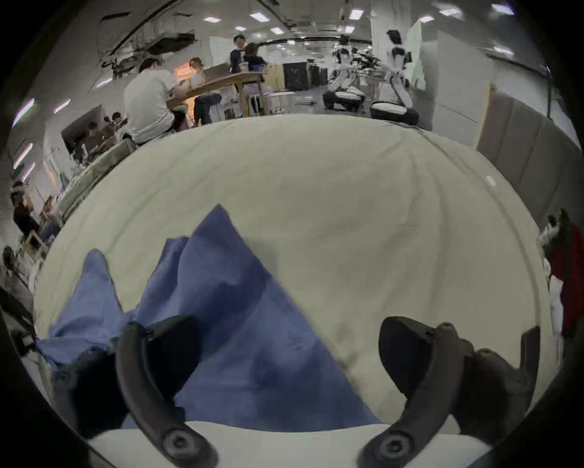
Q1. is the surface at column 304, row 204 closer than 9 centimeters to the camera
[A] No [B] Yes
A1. [A]

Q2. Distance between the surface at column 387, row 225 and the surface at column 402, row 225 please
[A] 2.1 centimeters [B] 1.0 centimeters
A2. [A]

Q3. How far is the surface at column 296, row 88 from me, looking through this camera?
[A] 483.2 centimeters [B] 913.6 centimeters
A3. [A]

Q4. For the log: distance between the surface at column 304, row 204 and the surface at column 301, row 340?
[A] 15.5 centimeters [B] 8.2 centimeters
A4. [A]

